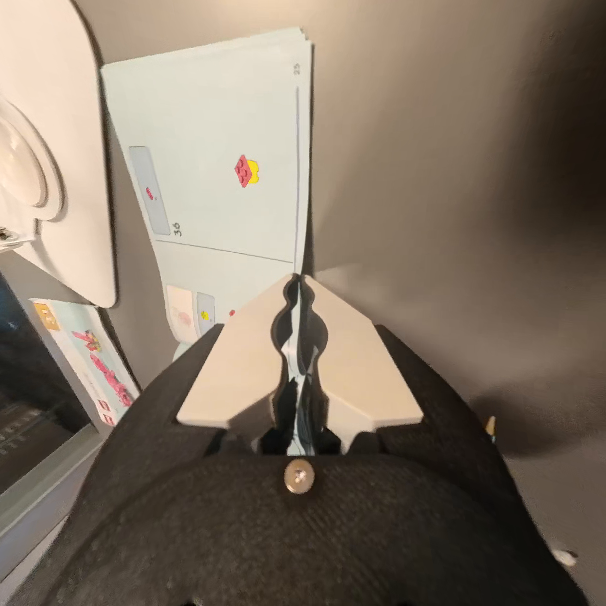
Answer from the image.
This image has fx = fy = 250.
Estimate depth: pixel (x=508, y=47).
A. 35.2 cm
B. 17.6 cm
C. 4.4 cm
D. 8.8 cm
Answer: D
Give me the range from the camera to pixel (x=133, y=270).
A. 30.6 cm
B. 43.1 cm
C. 15.5 cm
D. 21.8 cm
Answer: D
What's the depth of pixel (x=67, y=479) in this frame?
A. 489.5 cm
B. 242.2 cm
Answer: B
Work out whether pixel (x=58, y=66) or pixel (x=425, y=90) is the more distant one.
A. pixel (x=425, y=90)
B. pixel (x=58, y=66)
Answer: B
If you stretched a string from pixel (x=581, y=95) straight to pixel (x=603, y=437), how long would it be?
A. 8.7 cm
B. 32.2 cm
C. 16.7 cm
D. 62.1 cm
Answer: C
